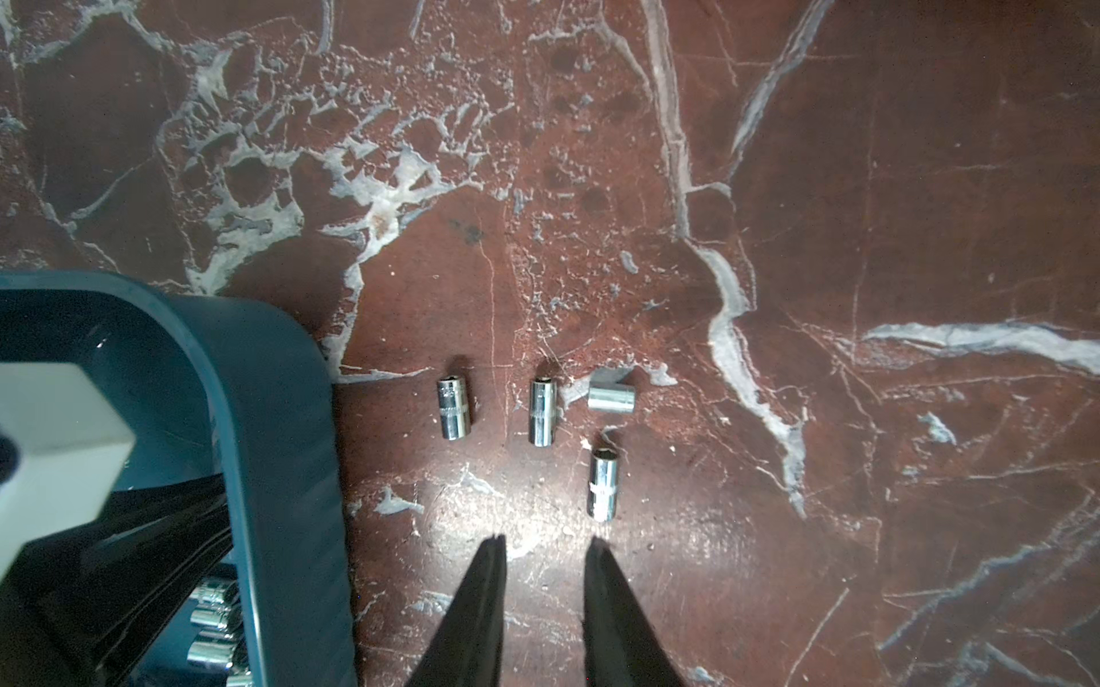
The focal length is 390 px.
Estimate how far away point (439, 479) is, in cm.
18.6
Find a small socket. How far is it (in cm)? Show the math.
Position in the image: (452, 385)
Edge pixels: (451, 375), (457, 438)
Span in pixels = √((457 − 451)² + (438 − 375)²) = 63 px
True span ≈ 2.6 cm
Distance = focal length × true span ÷ span in pixels = 390 × 2.6 ÷ 63 = 16.1 cm
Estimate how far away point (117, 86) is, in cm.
18.5
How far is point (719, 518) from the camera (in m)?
0.169
